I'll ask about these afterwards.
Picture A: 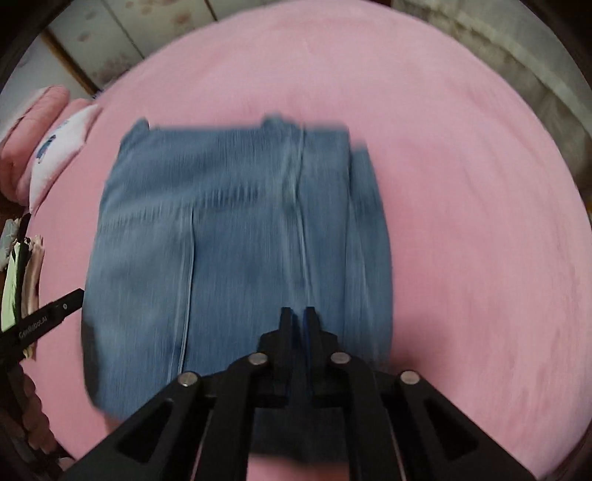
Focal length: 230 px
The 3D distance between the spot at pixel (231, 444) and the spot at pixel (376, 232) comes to 5 in.
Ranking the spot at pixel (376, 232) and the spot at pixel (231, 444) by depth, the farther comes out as the spot at pixel (376, 232).
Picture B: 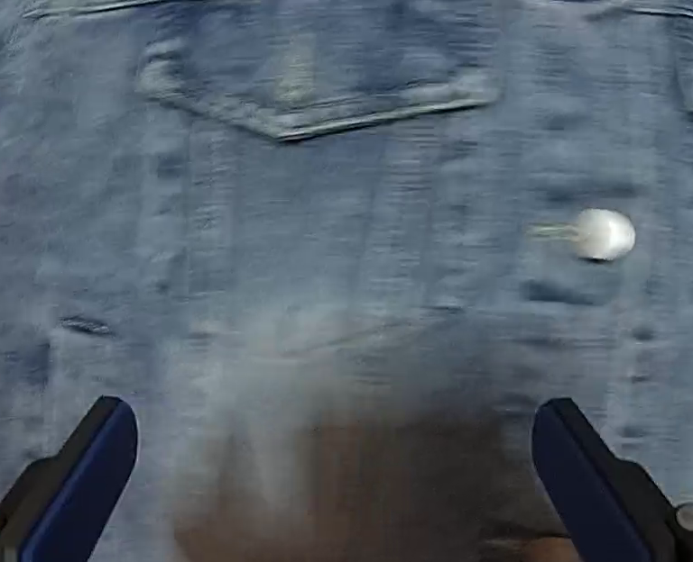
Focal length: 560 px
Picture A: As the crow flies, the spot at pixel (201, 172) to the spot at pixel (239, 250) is 3 in.
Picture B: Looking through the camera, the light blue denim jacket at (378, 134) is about 7 in away.
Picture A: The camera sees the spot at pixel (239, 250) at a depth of 6 in.
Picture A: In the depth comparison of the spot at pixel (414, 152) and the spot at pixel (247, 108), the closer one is the spot at pixel (414, 152).
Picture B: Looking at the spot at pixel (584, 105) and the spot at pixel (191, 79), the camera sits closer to the spot at pixel (584, 105).
